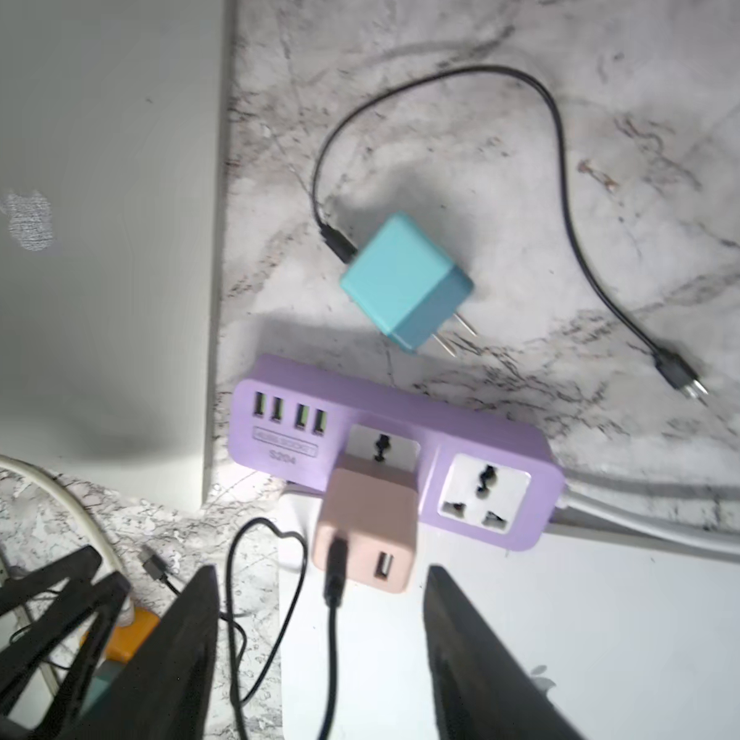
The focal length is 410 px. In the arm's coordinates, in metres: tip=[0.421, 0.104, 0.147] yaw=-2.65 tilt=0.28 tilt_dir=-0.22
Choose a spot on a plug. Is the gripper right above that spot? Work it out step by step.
Plug: pixel (368, 515)
Where the gripper would land: (376, 406)
Offset right in the picture ≈ 0.002 m
Offset up in the picture ≈ -0.030 m
Picture right, in the arm's axes = (cos(yaw), sin(yaw)) = (cos(-2.65), sin(-2.65)) = (-0.882, -0.472)
Picture up, in the arm's axes = (-sin(yaw), cos(yaw)) = (0.472, -0.882)
Move = offset right × picture right + offset up × picture up = 0.002 × (-0.882, -0.472) + (-0.030) × (0.472, -0.882) = (-0.016, 0.026) m
Target = tip + move = (0.421, 0.104) + (-0.016, 0.026) = (0.405, 0.130) m
Distance to move = √((-0.016)² + 0.026²) = 0.031 m
Lined up (within 0.02 m)? 0.031 ≥ 0.02, so no
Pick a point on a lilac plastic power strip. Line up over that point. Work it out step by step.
Lilac plastic power strip: pixel (290, 451)
Where the gripper would land: (376, 406)
Offset right in the picture ≈ -0.042 m
Offset up in the picture ≈ -0.025 m
Picture right, in the arm's axes = (cos(yaw), sin(yaw)) = (cos(-2.65), sin(-2.65)) = (-0.882, -0.472)
Picture up, in the arm's axes = (-sin(yaw), cos(yaw)) = (0.472, -0.882)
Move = offset right × picture right + offset up × picture up = -0.042 × (-0.882, -0.472) + (-0.025) × (0.472, -0.882) = (0.025, 0.042) m
Target = tip + move = (0.421, 0.104) + (0.025, 0.042) = (0.446, 0.146) m
Distance to move = √(0.025² + 0.042²) = 0.049 m
Lined up to begin with (within 0.02 m)? 0.049 ≥ 0.02, so no
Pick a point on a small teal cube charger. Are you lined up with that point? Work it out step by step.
Small teal cube charger: pixel (406, 281)
Where the gripper would land: (376, 406)
Offset right in the picture ≈ 0.011 m
Offset up in the picture ≈ 0.057 m
Picture right, in the arm's axes = (cos(yaw), sin(yaw)) = (cos(-2.65), sin(-2.65)) = (-0.882, -0.472)
Picture up, in the arm's axes = (-sin(yaw), cos(yaw)) = (0.472, -0.882)
Move = offset right × picture right + offset up × picture up = 0.011 × (-0.882, -0.472) + 0.057 × (0.472, -0.882) = (0.017, -0.055) m
Target = tip + move = (0.421, 0.104) + (0.017, -0.055) = (0.438, 0.049) m
Distance to move = √(0.017² + (-0.055)²) = 0.058 m
Lined up (within 0.02 m)? 0.058 ≥ 0.02, so no
